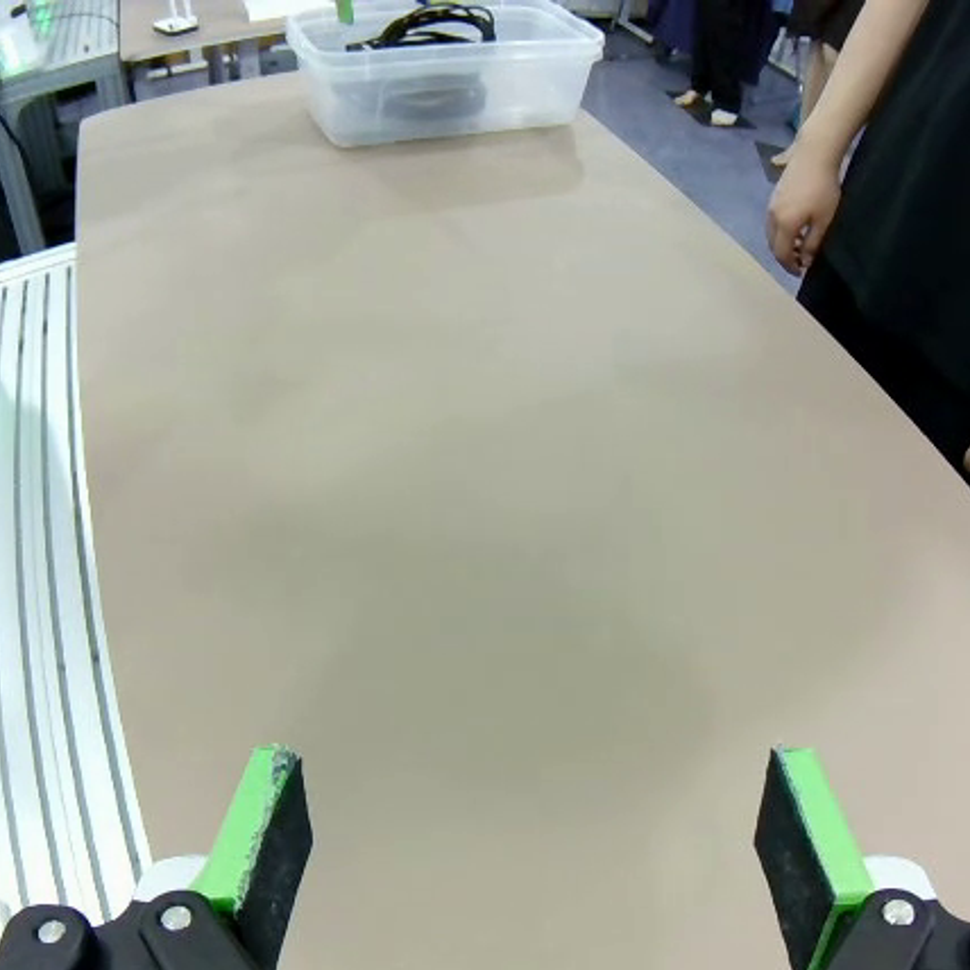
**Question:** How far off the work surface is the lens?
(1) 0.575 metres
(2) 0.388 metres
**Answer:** (2) 0.388 metres

